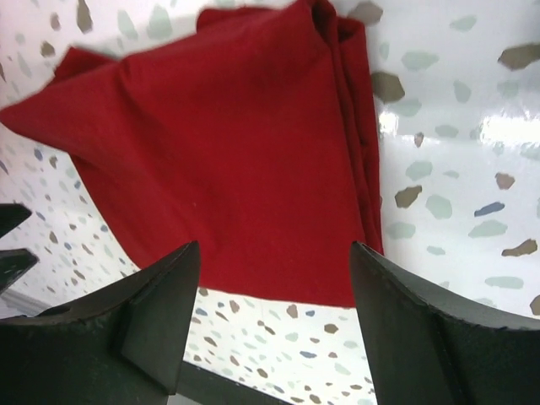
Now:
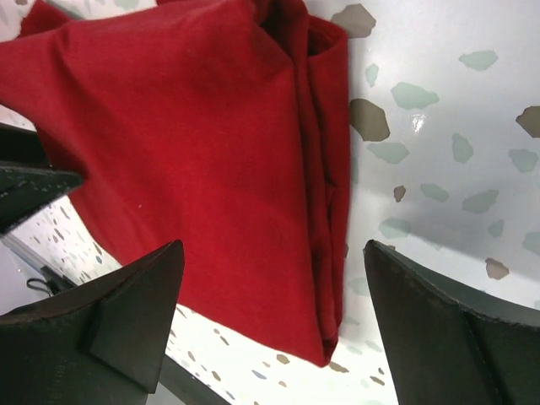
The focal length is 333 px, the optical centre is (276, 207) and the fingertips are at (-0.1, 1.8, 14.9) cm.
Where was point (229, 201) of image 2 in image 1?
[280, 179]
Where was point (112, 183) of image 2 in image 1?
[168, 189]
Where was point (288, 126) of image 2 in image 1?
[330, 100]
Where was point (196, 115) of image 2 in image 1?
[250, 108]
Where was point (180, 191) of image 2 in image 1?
[230, 183]
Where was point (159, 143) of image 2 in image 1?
[213, 142]
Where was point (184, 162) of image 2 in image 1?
[236, 154]
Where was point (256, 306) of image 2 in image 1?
[313, 268]
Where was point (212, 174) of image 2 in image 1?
[263, 158]
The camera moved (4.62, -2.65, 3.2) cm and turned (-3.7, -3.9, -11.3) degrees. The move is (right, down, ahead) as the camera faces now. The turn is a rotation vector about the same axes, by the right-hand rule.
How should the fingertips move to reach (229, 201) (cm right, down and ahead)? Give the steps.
Same point in image 1: (280, 179)
Lens distortion: small
Corrected for the turn = (280, 179) rotated by (3.7, 3.9, 11.3) degrees = (310, 161)
Shift in x = 310 - 229 = 81 px
Pixels from centre = 310 - 276 = 34 px
Depth = (focal length × move right - pixels from centre × move ahead) / shift = (333 × 4.62 - 34 × 3.2) / 81 = (1538.46 - 108.8) / 81 = 1429.66 / 81 = 17.7 cm
Right of the camera = (x - centre x) × depth / focal length = (229 - 276) × 17.7 / 333 = -2.5 cm
Down from the camera = (y - centre y) × depth / focal length = (201 - 207) × 17.7 / 333 = -0.3 cm
From the fingertips = (right, down, depth) - fingertips = (-2.5, -0.3, 17.7) - (-0.1, 1.8, 14.9) = (-2.4, -2.1, 2.8) cm
Would the fingertips close on that exact spot? no
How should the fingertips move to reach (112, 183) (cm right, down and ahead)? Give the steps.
Same point in image 1: (168, 189)
Lens distortion: small
Corrected for the turn = (168, 189) rotated by (3.7, 3.9, 11.3) degrees = (199, 150)
Shift in x = 199 - 112 = 87 px
Pixels from centre = 199 - 276 = -77 px
Depth = (focal length × move right - pixels from centre × move ahead) / shift = (333 × 4.62 - (-77) × 3.2) / 87 = (1538.46 - (-246.4)) / 87 = 1784.86 / 87 = 20.5 cm
Right of the camera = (x - centre x) × depth / focal length = (112 - 276) × 20.5 / 333 = -10.1 cm
Down from the camera = (y - centre y) × depth / focal length = (183 - 207) × 20.5 / 333 = -1.5 cm
From the fingertips = (right, down, depth) - fingertips = (-10.1, -1.5, 20.5) - (-0.1, 1.8, 14.9) = (-10.0, -3.3, 5.6) cm
Would the fingertips close on that exact spot? no
